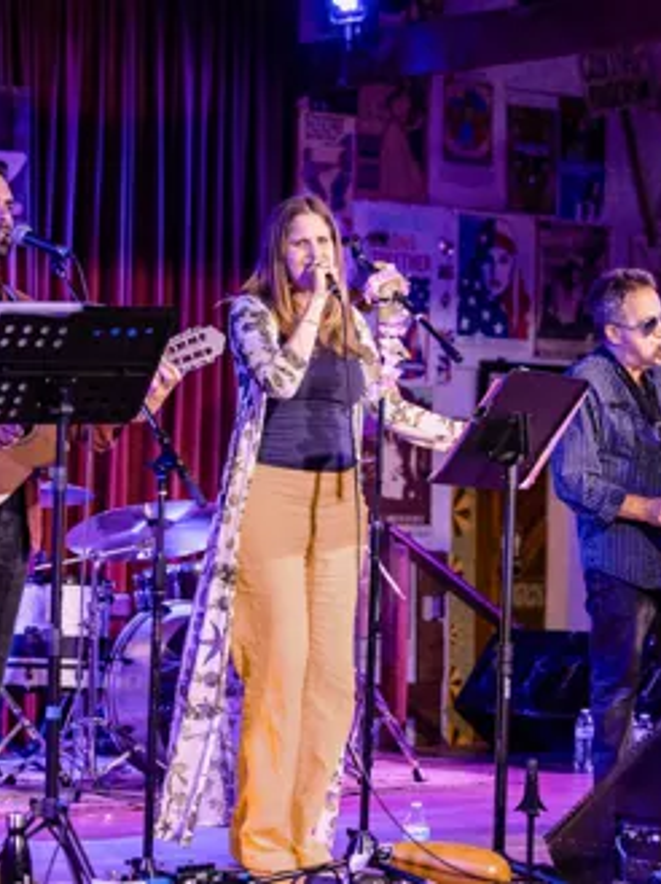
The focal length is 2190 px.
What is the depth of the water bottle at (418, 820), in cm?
821.9
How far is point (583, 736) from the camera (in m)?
10.969
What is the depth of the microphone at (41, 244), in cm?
602.3
